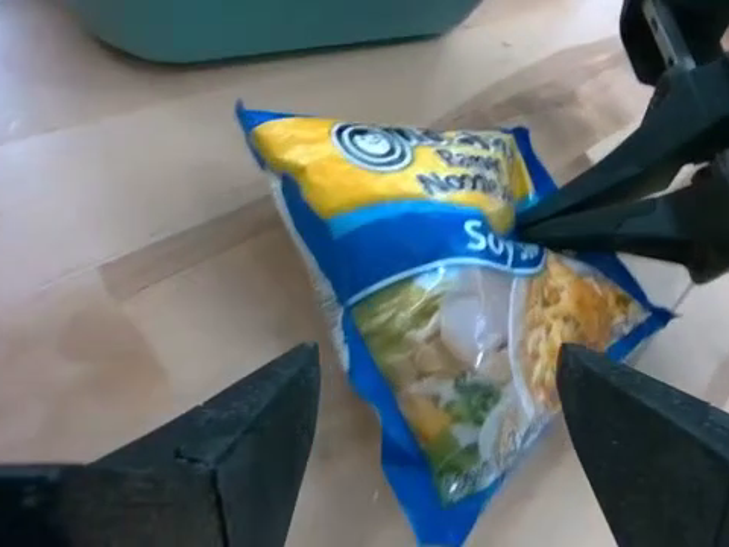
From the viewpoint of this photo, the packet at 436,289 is 13.2 cm away.
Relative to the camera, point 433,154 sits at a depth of 15.5 cm.
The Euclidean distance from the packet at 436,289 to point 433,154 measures 4.8 cm.
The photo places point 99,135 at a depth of 15.4 cm.
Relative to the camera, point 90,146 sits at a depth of 15.2 cm.
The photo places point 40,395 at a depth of 12.1 cm.
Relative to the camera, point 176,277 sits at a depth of 14.5 cm.
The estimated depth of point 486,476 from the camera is 12.5 cm.
